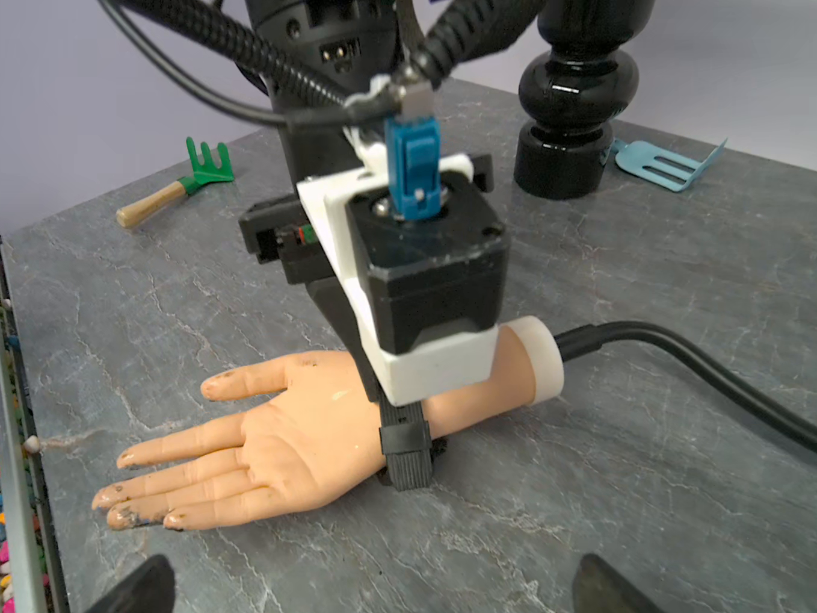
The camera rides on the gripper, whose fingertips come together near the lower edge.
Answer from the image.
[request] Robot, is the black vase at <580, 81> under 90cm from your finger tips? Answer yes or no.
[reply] Yes
